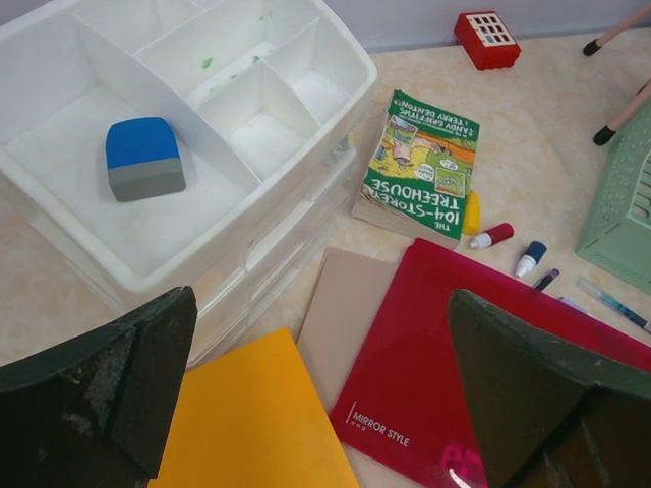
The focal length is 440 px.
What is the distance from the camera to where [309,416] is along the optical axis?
37.4cm

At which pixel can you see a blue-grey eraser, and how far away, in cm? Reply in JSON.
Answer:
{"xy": [142, 158], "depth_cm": 26.8}

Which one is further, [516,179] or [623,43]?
[623,43]

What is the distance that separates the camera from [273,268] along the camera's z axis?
0.381m

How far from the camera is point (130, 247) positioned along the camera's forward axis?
259 millimetres

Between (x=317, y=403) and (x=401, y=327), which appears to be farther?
(x=401, y=327)

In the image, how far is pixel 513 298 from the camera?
0.494 meters

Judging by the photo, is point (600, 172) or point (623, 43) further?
point (623, 43)

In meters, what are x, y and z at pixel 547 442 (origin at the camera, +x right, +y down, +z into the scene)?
(0.043, 0.038, 0.085)

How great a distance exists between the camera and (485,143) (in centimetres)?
62.0

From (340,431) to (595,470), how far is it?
34.1 cm

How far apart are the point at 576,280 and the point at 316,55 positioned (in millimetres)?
414

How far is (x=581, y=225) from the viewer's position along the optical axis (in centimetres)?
57.4

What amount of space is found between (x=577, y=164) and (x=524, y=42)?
0.259 meters

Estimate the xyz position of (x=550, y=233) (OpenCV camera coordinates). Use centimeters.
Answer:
(28.6, -1.4, 56.0)

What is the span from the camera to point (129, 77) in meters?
0.280

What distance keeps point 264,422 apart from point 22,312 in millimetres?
272

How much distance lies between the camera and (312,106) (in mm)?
329
